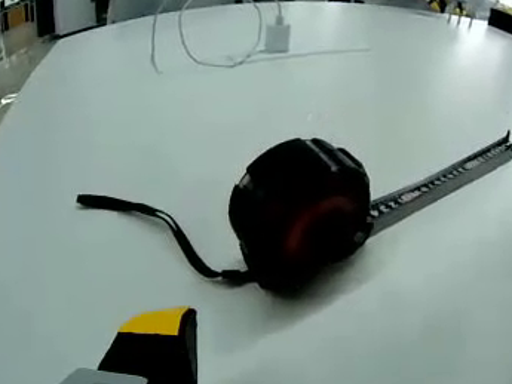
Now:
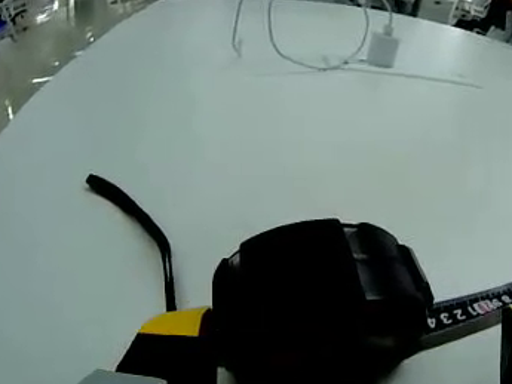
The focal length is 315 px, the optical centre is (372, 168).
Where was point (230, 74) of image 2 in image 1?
[158, 88]
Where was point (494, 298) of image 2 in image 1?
[415, 190]
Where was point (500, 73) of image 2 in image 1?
[384, 34]
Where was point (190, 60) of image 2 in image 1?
[118, 85]
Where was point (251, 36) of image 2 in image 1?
[160, 52]
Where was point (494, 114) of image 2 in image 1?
[384, 69]
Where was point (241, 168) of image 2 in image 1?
[201, 153]
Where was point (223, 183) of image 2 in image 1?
[192, 167]
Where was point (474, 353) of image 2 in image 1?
[415, 229]
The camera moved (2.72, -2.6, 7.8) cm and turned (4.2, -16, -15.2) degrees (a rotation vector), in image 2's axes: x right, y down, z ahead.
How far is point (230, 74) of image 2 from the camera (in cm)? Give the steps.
Match in image 1: (158, 88)
Lens distortion: too large to triangulate
Depth by eye ≈ 37.6 cm
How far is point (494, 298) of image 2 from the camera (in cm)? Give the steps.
Match in image 1: (415, 190)
Lens distortion: too large to triangulate
Depth by eye ≈ 18.3 cm
